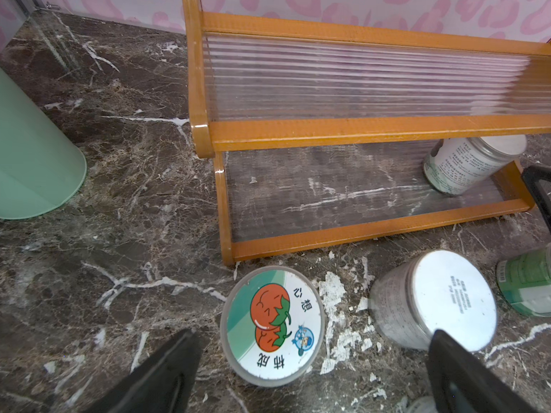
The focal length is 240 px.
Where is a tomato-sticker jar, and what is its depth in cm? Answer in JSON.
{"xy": [273, 321], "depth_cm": 19.0}
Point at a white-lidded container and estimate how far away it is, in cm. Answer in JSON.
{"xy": [434, 293], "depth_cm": 21.3}
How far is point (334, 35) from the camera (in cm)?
24.7
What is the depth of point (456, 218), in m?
0.353
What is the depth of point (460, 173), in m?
0.338
